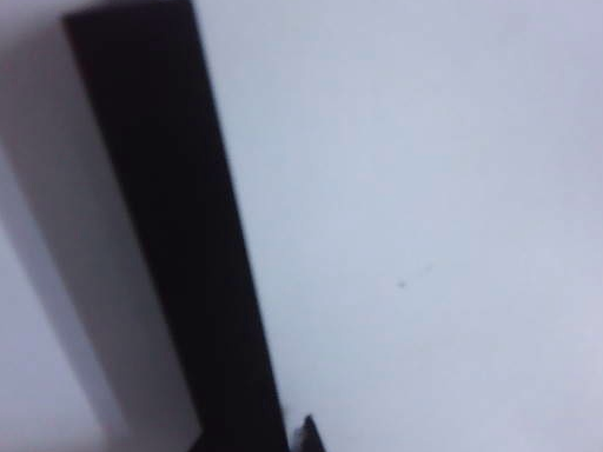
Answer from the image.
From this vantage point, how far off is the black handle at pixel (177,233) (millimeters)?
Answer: about 84 mm
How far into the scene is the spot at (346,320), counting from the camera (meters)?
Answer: about 0.103 m
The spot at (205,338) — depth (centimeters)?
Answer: about 9.0 cm
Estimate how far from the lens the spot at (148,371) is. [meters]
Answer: about 0.099 m
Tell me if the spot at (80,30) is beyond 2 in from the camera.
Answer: yep
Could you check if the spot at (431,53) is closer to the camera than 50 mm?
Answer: nope
